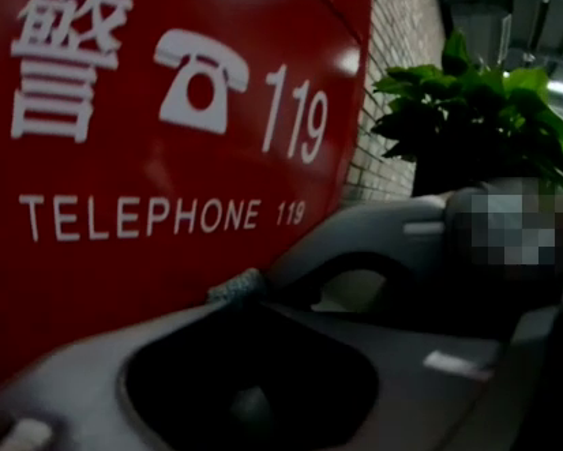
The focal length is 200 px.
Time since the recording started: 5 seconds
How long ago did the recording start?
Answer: 5 seconds ago
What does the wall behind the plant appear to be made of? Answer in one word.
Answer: Brick
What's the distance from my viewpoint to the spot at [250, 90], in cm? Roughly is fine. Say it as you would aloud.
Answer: Nine centimetres
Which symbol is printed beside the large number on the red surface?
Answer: It is a white symbol of an old-style telephone.
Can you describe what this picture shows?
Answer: A close-up view past grey gripper parts shows a red panel with white lettering, next to a pale brick wall and a leafy green plant.
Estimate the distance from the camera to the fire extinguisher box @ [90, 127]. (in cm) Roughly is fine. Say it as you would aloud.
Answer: Five centimetres
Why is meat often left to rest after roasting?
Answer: Resting lets the juices settle back through the meat, so less is lost when it is carved.
